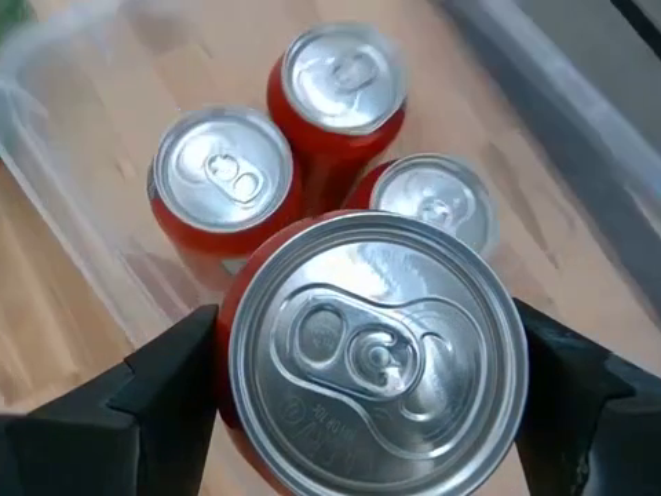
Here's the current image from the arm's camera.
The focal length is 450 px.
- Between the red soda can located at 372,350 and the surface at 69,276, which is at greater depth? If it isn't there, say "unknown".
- the surface at 69,276
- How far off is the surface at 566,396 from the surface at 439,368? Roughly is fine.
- 2 cm
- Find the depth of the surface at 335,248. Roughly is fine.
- 9 cm
